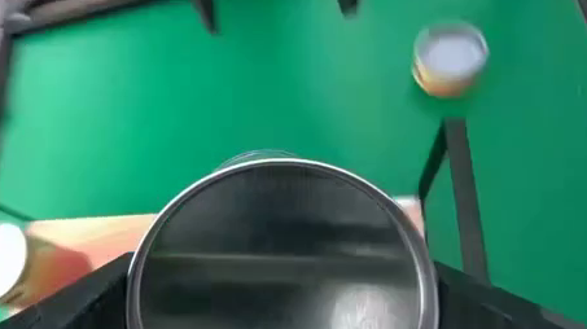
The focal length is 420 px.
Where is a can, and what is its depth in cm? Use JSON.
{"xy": [452, 47], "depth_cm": 41.5}
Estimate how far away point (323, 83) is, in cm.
47.3
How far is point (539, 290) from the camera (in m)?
0.34
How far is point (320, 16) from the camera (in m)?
0.51
